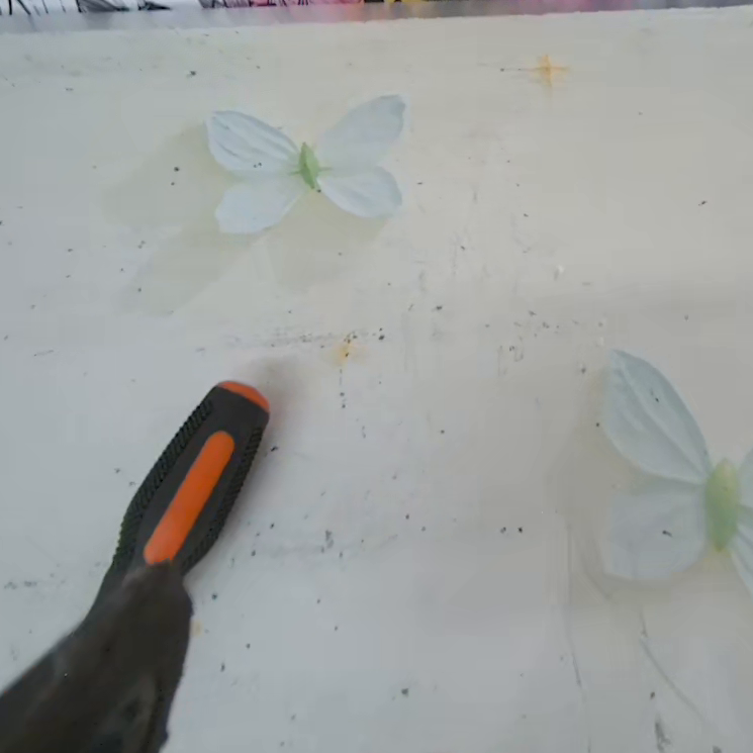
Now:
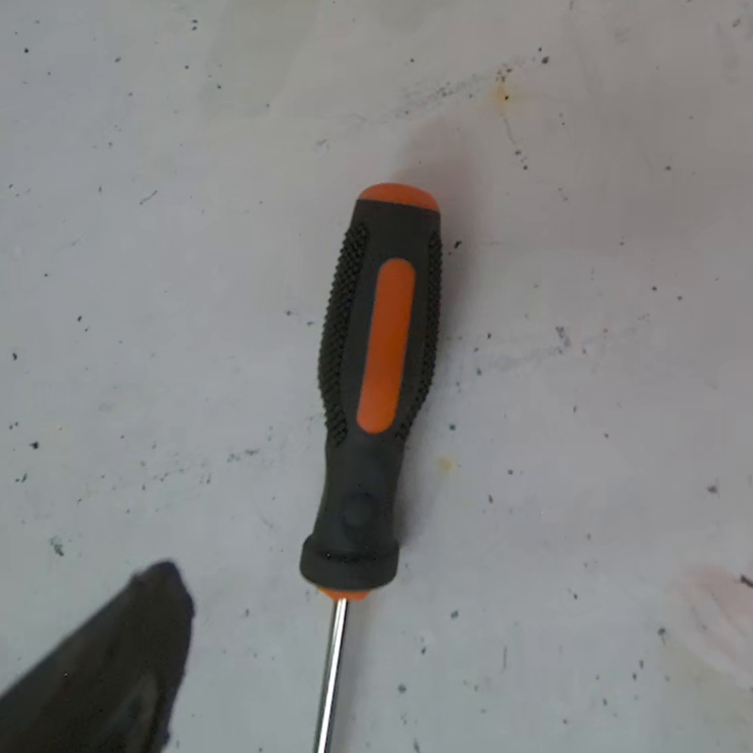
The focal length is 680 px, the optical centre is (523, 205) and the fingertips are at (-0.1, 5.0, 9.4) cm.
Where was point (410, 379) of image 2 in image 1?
[199, 529]
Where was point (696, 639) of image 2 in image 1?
out of view
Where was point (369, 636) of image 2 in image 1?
out of view
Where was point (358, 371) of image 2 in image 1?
[161, 510]
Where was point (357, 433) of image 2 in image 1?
[140, 562]
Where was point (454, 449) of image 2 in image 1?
[209, 616]
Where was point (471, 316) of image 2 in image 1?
[263, 507]
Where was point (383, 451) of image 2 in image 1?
[158, 581]
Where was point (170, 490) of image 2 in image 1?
out of view
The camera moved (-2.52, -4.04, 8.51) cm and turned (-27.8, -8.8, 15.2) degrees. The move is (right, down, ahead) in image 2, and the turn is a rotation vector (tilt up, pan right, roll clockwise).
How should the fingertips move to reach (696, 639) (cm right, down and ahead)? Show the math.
In image 1: out of view, so can't triangulate
Depth by eye ≈ 16.9 cm
Right of the camera ≈ 4.3 cm
Down from the camera ≈ 10.0 cm
From the fingertips = (right, down, depth) - fingertips = (4.3, 10.0, 16.9) - (-0.1, 5.0, 9.4) = (4.4, 5.0, 7.5) cm
Would closing now pinch that exact spot? no
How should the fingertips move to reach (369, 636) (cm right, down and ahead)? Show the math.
In image 1: out of view, so can't triangulate
Depth by eye ≈ 18.6 cm
Right of the camera ≈ -4.2 cm
Down from the camera ≈ 11.0 cm
From the fingertips = (right, down, depth) - fingertips = (-4.2, 11.0, 18.6) - (-0.1, 5.0, 9.4) = (-4.1, 6.0, 9.2) cm
Would closing now pinch that exact spot? no
